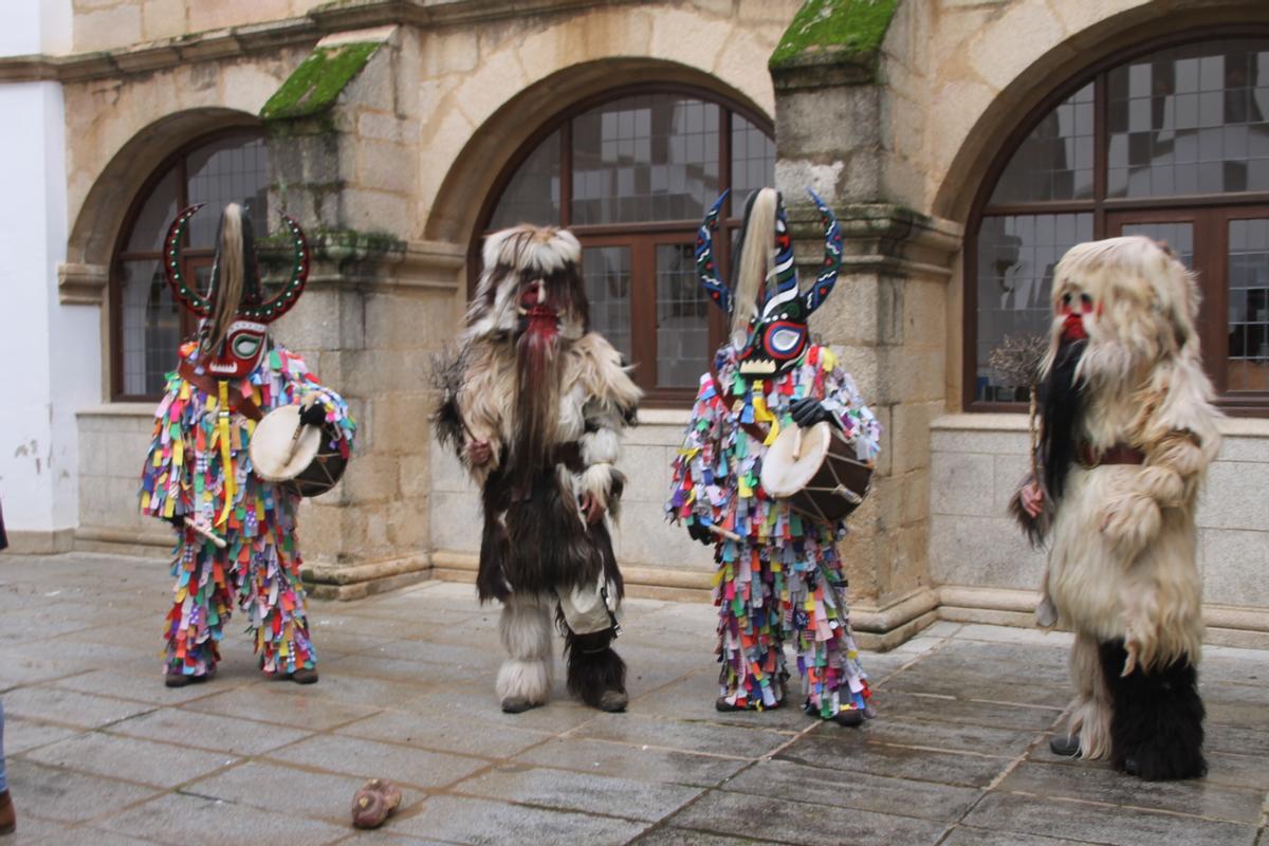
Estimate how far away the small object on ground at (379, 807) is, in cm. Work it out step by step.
Edges: (351, 803), (401, 803)
Actual size ~ 16.1 cm
Size in the image = 401 - 351 = 50 px
Focal length ~ 1410 px
Distance = focal length * actual size / size in the image = 1410 * 16.1 / 50 = 454.0 cm
